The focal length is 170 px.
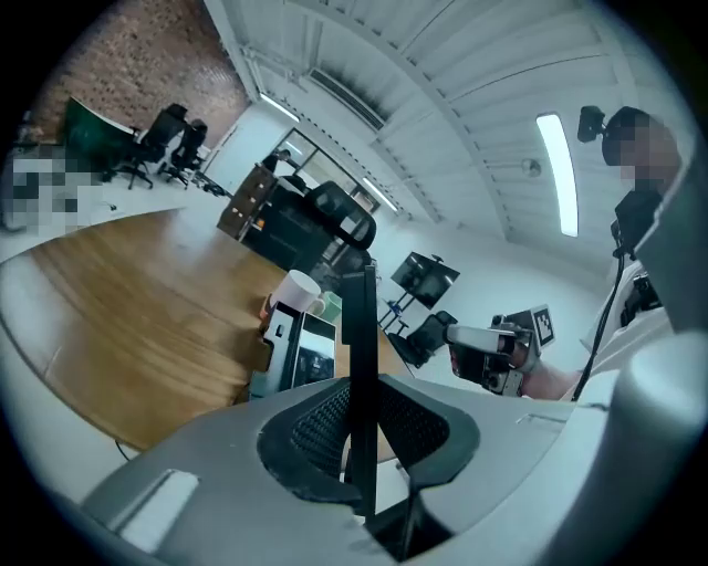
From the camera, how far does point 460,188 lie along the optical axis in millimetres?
2129

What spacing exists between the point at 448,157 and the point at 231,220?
2.761 metres

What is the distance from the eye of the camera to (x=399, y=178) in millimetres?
2824

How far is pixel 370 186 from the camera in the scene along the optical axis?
364.3 centimetres

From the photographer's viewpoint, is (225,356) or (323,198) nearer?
(225,356)

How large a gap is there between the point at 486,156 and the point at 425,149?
3.052ft

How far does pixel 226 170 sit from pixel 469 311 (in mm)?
5237

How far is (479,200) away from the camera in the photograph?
2.017 meters

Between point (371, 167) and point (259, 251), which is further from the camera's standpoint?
point (371, 167)

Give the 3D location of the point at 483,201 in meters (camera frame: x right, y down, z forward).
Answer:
(1.868, -1.210, 1.958)

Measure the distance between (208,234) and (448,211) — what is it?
361.3 cm

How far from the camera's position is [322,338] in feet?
0.849

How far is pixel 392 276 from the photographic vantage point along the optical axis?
3.038m

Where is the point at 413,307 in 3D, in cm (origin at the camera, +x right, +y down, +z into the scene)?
(88.7, 37.9, 253.3)

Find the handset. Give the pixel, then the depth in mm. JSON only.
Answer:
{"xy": [356, 344], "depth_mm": 95}

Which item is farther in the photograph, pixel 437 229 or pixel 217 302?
pixel 437 229

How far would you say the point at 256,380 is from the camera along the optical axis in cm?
16.0

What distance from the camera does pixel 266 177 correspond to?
1.365 metres
